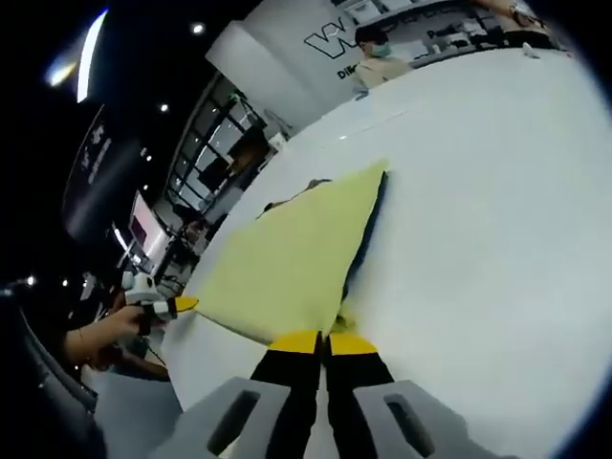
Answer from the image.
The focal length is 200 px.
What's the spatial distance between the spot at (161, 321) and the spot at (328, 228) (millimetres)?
about 389 mm
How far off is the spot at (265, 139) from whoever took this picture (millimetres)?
about 2300 mm
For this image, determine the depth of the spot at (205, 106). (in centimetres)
about 295.2 cm
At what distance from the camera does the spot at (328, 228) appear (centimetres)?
about 19.1 cm
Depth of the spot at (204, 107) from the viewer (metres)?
about 2.966 m
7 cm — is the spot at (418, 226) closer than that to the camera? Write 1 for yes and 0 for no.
0
